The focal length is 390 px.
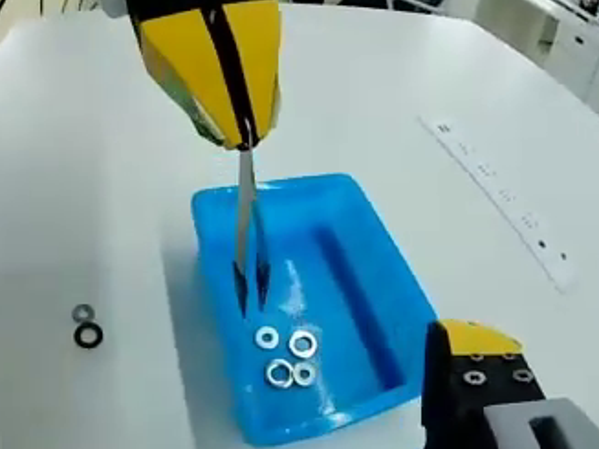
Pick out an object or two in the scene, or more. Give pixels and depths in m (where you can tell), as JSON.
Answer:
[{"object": "tweezers", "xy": [244, 219]}, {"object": "container", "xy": [389, 272], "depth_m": 0.256}]

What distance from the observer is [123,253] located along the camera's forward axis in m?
0.264

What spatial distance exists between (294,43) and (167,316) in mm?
501

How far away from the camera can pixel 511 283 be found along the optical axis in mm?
321

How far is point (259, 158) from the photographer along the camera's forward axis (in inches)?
14.54

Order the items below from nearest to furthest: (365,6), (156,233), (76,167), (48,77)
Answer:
(156,233) → (76,167) → (48,77) → (365,6)

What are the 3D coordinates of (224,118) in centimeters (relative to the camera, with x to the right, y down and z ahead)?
(-2.3, -3.3, 11.4)

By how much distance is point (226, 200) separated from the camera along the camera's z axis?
26.0 cm

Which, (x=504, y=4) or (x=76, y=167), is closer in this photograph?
(x=76, y=167)

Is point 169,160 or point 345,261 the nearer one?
point 345,261

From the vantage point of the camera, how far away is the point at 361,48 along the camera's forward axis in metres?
0.620

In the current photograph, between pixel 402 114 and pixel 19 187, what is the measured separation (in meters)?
0.451

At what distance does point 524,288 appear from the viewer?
319 mm

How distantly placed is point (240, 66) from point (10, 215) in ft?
0.868

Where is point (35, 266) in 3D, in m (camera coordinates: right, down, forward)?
(-0.188, 0.039, 0.235)

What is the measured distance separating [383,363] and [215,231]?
15.2 centimetres

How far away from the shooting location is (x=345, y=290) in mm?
284

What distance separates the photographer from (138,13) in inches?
3.97
